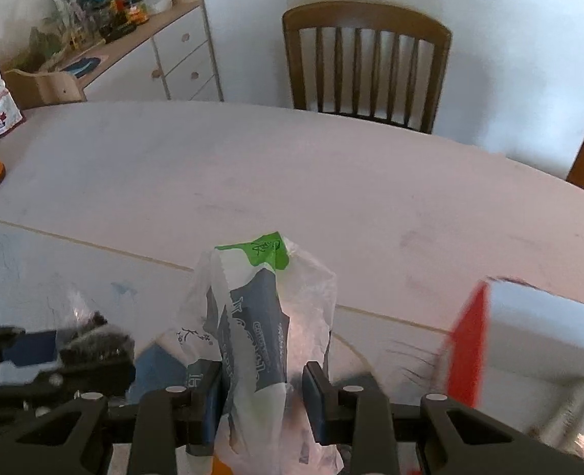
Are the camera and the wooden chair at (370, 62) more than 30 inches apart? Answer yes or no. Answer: Yes.
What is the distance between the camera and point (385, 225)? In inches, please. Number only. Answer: 15.9
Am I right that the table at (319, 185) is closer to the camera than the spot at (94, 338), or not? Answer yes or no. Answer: No.
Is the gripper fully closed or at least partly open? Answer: The gripper is at least partly open, with its fingers apart.
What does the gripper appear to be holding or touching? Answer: A crinkled clear plastic package
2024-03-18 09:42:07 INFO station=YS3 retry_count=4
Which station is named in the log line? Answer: The station named in the log line is YS3.
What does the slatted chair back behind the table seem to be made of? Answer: Brown wood
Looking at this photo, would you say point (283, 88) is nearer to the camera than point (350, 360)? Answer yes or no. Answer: No.
